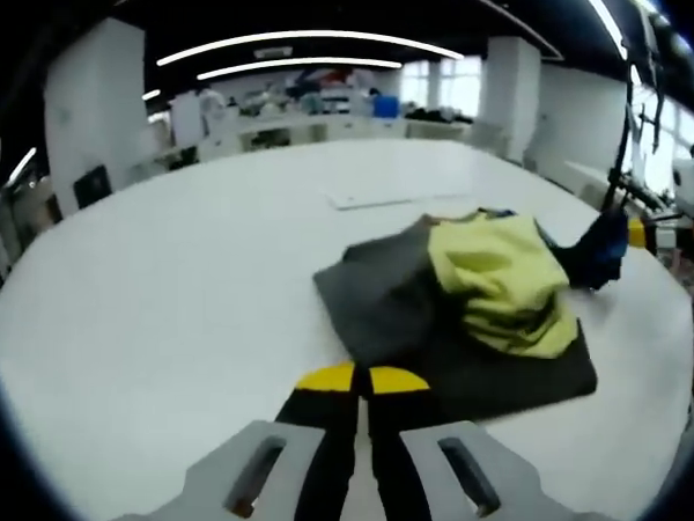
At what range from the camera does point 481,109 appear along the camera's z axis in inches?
135.82

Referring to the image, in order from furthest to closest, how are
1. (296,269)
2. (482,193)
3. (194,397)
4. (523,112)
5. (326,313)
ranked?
(523,112)
(482,193)
(296,269)
(326,313)
(194,397)

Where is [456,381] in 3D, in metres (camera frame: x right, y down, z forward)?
(0.069, 0.078, 0.133)

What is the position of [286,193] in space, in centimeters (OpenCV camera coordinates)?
(-10.9, -11.9, 42.1)

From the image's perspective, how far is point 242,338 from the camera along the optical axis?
177mm

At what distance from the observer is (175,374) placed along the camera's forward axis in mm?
142

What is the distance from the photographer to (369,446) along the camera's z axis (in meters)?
0.11

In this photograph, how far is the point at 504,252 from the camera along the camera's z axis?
0.16 meters

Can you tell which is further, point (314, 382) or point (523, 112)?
point (523, 112)

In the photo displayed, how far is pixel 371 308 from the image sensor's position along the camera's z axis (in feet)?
0.48

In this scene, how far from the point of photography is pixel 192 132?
1.58 meters

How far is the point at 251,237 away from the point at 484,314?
0.899 feet

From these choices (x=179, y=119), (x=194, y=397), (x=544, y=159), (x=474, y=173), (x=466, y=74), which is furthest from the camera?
(x=466, y=74)

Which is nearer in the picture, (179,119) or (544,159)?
(179,119)

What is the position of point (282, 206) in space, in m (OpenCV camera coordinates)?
(-0.103, -0.085, 0.376)

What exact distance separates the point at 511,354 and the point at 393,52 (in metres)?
6.75

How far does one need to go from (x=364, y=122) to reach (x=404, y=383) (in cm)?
233.7

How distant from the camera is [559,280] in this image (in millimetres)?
133

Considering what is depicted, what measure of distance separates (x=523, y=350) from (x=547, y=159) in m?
5.00

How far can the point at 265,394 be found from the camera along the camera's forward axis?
0.459 feet

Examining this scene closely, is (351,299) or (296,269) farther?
(296,269)

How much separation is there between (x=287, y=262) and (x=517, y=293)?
0.711 ft

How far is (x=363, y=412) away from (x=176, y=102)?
2.38m
